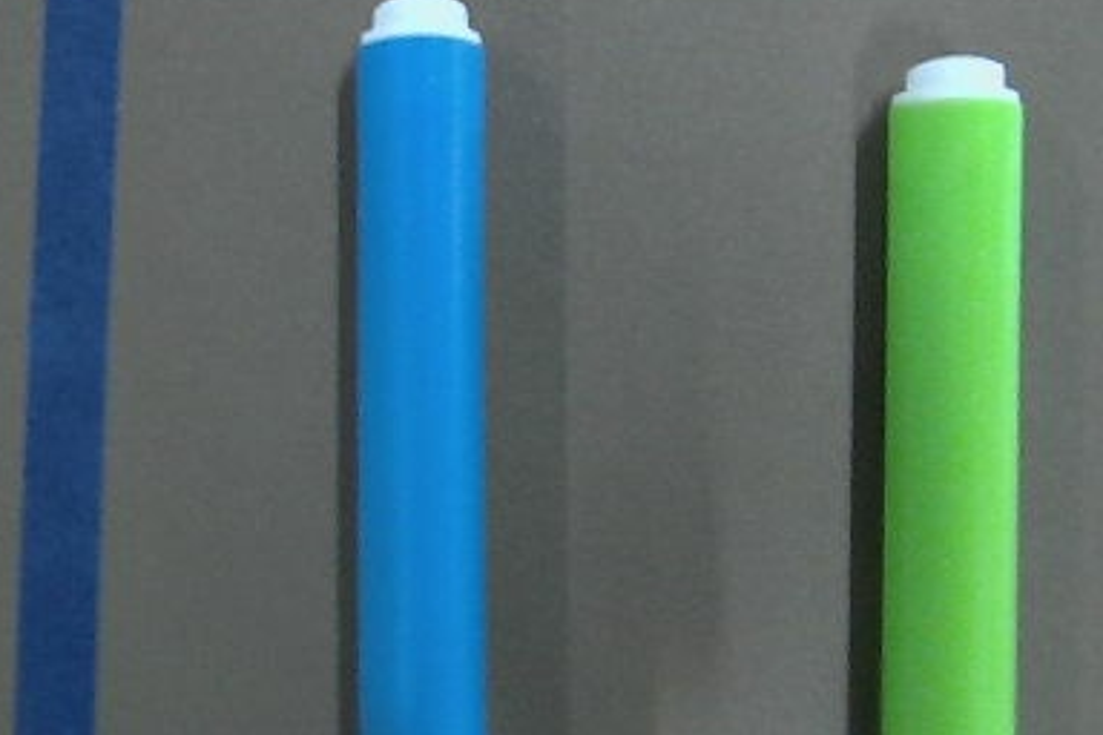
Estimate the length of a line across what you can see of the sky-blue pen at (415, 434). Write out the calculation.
Real size: about 1.5 cm
Endpoints: (356, 435), (483, 434)
Apparent size = sqrt((483 - 356)^2 + (435 - 434)^2) = 127 px
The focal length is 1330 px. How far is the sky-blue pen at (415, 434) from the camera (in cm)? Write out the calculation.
Distance from the camera = focal length * real size / apparent size = 1330 * 1.5 / 127 = 15.7 cm
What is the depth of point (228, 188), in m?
0.17
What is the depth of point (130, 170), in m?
0.17
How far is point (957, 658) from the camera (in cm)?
15.5
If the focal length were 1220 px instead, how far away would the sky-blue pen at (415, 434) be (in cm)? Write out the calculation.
Distance from the camera = focal length * real size / apparent size = 1220 * 1.5 / 127 = 14.4 cm
